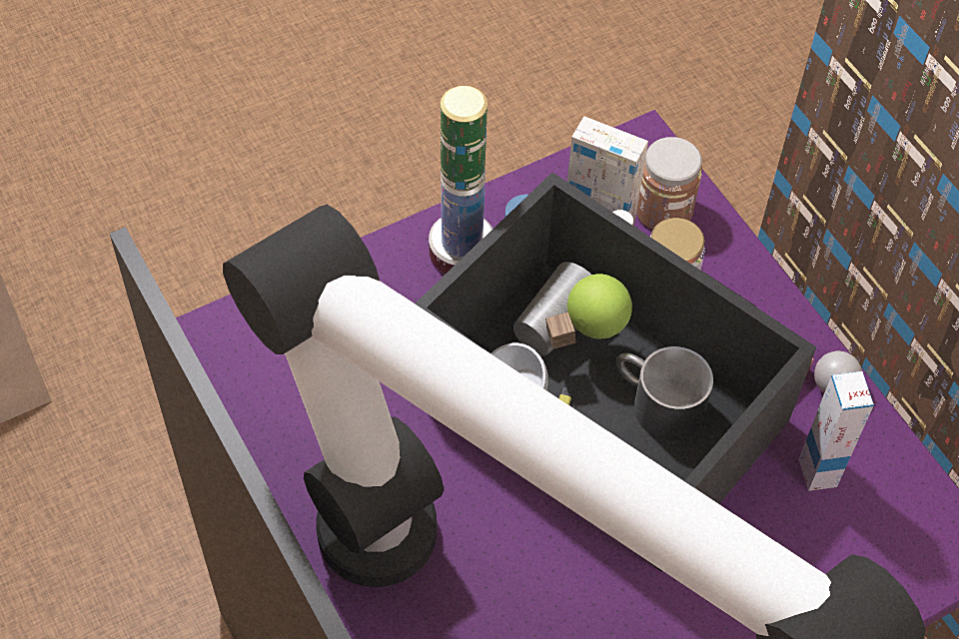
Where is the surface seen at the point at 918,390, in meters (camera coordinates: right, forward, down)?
(0.668, 2.457, 0.109)

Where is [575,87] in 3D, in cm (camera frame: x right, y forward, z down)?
(20.5, 343.7, -49.5)

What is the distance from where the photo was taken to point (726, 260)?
2082 mm

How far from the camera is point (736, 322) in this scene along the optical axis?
6.109 feet

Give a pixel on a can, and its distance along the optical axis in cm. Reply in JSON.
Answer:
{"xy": [462, 218], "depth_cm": 196.0}

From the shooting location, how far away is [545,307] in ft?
6.398

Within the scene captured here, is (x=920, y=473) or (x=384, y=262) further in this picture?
(x=384, y=262)

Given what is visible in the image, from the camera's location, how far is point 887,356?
8.195ft

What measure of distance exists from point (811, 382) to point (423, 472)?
0.541 m

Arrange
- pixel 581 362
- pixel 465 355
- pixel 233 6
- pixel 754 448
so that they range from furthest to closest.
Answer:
1. pixel 233 6
2. pixel 581 362
3. pixel 754 448
4. pixel 465 355

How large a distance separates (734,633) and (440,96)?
1847 millimetres

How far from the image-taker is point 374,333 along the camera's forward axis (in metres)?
1.519

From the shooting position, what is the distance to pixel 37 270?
315.3cm

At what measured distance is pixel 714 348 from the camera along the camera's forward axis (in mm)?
1931

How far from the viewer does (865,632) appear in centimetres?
144.6

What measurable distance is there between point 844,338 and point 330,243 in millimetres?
1294

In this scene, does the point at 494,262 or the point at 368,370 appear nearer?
the point at 368,370

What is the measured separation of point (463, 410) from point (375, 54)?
2084mm
